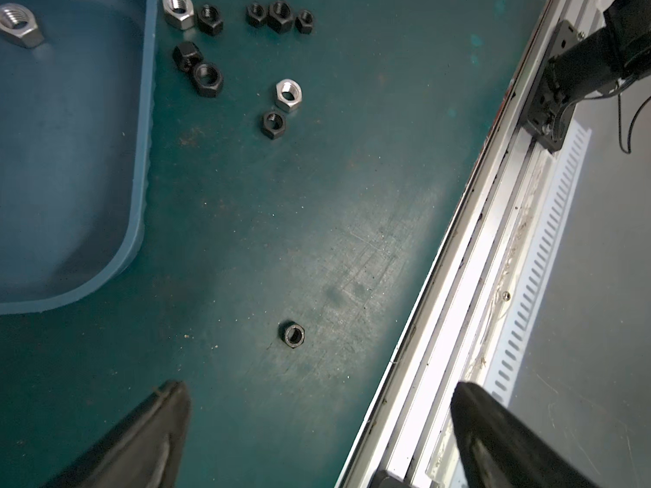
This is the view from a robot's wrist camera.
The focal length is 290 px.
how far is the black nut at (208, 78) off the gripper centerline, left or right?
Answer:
Roughly 9.8 cm left for the black nut at (208, 78).
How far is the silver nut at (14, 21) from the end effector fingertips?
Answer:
That's about 31.7 cm.
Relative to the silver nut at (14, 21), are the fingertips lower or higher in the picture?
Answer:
In the picture, the fingertips appear lower than the silver nut at (14, 21).
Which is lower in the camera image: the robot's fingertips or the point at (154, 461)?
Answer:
The point at (154, 461) is lower in the camera image.
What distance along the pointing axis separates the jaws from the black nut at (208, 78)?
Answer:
About 22.3 cm, forward only.
